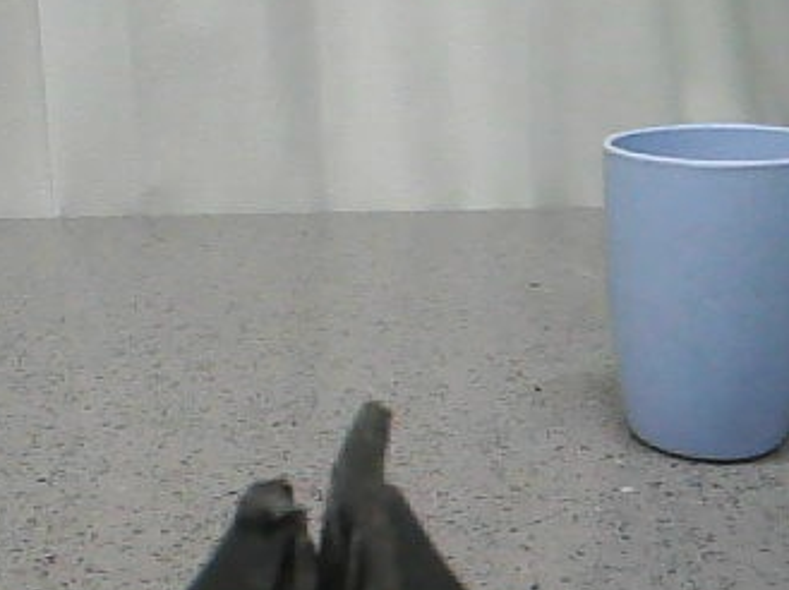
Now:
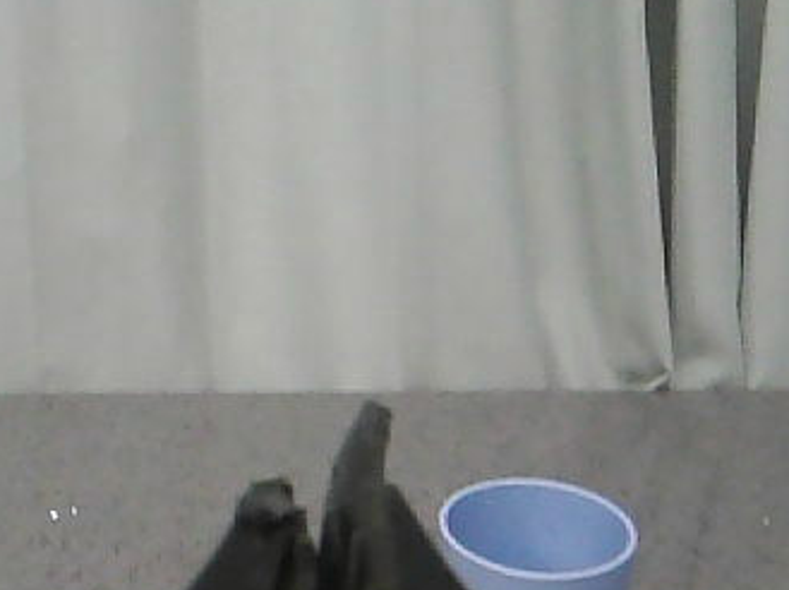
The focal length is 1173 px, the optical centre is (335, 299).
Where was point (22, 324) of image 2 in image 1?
[125, 143]
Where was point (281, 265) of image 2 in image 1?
[399, 70]
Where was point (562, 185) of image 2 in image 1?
out of view
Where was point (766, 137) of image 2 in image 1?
out of view
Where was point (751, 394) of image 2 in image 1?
out of view
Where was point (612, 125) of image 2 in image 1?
out of view
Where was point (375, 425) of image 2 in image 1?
on the gripper
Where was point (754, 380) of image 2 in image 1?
out of view
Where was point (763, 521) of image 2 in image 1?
out of view
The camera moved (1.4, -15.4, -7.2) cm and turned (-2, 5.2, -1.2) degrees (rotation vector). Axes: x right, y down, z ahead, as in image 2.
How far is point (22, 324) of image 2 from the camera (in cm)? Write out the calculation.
Match in image 1: (125, 143)
Lens distortion: small
With the camera's turn undone = (125, 143) rotated by (2, -5.2, 1.2) degrees = (15, 92)
Parallax in y = 92 − 324 = -232 px
Pixels from centre = 92 − 299 = -207 px
Depth = (focal length × move down − pixels from centre × move ahead) / parallax = (1173 × (-15.4) − (-207) × (-7.2)) / (-232) = (-18064.2 − 1490.4) / (-232) = -19554.6 / (-232) = 84.3 cm
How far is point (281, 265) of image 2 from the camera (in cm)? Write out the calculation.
Match in image 1: (399, 70)
Lens distortion: small
With the camera's turn undone = (399, 70) rotated by (2, -5.2, 1.2) degrees = (298, 28)
Parallax in y = 28 − 265 = -237 px
Pixels from centre = 28 − 299 = -271 px
Depth = (focal length × move down − pixels from centre × move ahead) / parallax = (1173 × (-15.4) − (-271) × (-7.2)) / (-237) = (-18064.2 − 1951.2) / (-237) = -20015.4 / (-237) = 84.5 cm
